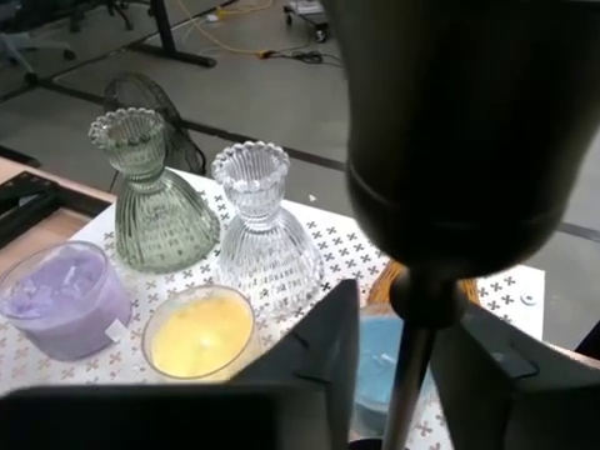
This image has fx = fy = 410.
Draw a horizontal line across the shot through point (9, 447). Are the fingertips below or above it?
above

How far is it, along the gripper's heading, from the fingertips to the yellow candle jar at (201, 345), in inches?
2.3

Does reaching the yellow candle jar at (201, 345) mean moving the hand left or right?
left

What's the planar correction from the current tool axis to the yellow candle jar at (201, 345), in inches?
left by 3.3, down by 2.4

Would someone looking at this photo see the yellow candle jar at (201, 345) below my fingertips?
yes

